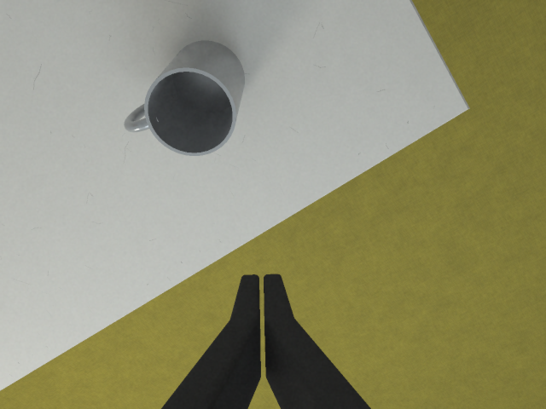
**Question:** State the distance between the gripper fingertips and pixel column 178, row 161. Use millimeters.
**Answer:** 424mm.

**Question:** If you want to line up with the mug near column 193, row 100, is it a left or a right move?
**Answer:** Left.

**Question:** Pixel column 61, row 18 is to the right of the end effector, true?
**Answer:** No.

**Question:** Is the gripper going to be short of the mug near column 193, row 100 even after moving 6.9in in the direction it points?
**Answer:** Yes.

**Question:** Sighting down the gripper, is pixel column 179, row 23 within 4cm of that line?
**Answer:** No.

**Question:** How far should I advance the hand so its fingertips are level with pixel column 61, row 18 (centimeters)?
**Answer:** 38.7cm.

